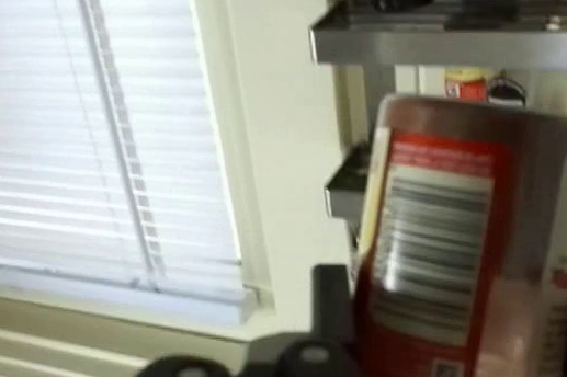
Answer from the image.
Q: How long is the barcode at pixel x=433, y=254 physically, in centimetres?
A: 3.0 cm
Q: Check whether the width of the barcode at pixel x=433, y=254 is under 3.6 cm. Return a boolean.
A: true
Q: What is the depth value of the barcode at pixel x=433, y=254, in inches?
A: 5.7 in
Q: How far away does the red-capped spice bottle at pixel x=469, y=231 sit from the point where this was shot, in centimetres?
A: 14.2 cm
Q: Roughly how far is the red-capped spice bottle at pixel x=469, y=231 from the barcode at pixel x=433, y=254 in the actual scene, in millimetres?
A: 8 mm
